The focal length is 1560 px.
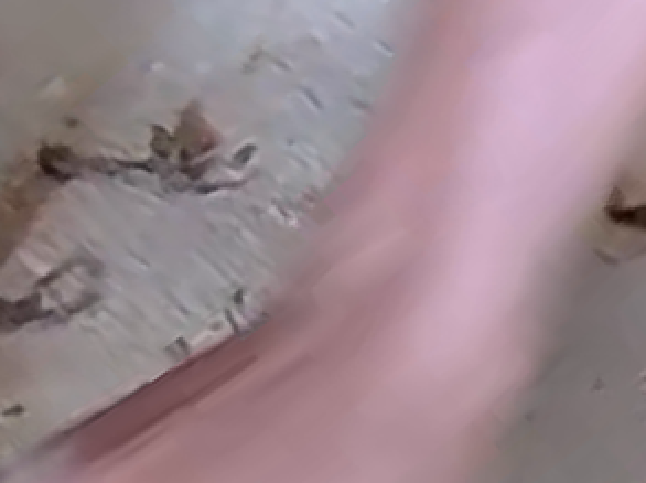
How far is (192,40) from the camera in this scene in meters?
1.004

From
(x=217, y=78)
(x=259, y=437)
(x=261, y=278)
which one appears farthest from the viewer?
(x=217, y=78)

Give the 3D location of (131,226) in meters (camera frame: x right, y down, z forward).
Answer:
(-0.109, -0.009, 0.882)

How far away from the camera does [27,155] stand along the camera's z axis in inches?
36.73

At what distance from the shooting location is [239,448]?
0.313m

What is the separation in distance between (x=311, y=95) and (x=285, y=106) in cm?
1.8

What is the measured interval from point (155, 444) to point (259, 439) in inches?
0.84

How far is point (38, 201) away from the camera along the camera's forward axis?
0.909m

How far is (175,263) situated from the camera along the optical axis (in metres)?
0.855

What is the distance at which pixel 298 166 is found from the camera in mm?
923

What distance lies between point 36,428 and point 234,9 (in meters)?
0.342

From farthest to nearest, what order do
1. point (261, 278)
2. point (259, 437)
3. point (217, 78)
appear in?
point (217, 78) → point (261, 278) → point (259, 437)

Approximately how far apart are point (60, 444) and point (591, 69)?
13.4 centimetres

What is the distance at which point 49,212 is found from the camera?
89.7 cm

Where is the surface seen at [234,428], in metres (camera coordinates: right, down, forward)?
(-0.018, 0.038, 0.317)

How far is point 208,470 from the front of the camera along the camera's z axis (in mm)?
309

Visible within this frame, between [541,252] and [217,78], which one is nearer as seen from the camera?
[541,252]

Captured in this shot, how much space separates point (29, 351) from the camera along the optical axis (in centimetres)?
82.3

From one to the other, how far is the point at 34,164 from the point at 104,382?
0.172 m

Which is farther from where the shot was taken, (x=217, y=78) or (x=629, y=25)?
(x=217, y=78)

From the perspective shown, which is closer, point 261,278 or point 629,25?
point 629,25

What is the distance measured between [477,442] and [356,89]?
64.0 centimetres

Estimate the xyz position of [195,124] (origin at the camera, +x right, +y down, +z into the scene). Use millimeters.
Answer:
(-78, -71, 945)
